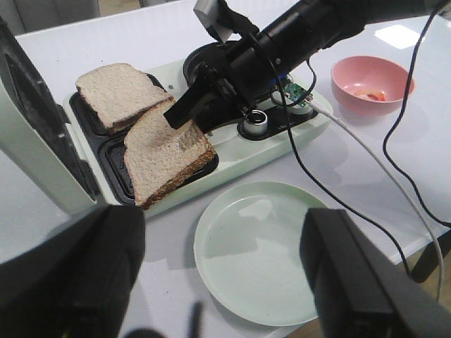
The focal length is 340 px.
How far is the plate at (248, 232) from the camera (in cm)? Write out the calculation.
Physical size ≈ 17.7 cm
Edge pixels: (252, 321), (263, 182)
Apparent size = √((263 − 252)² + (321 − 182)²) = 139 px
Depth = focal length × physical size / apparent size = 340 × 17.7 / 139 = 43.3 cm
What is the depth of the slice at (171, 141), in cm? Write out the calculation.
Physical size ≈ 9.9 cm
Edge pixels: (129, 175), (194, 123)
Apparent size = √((194 − 129)² + (175 − 123)²) = 83 px
Depth = focal length × physical size / apparent size = 340 × 9.9 / 83 = 40.6 cm
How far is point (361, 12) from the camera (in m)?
0.358
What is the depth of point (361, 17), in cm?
36.2
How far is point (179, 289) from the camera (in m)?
0.395
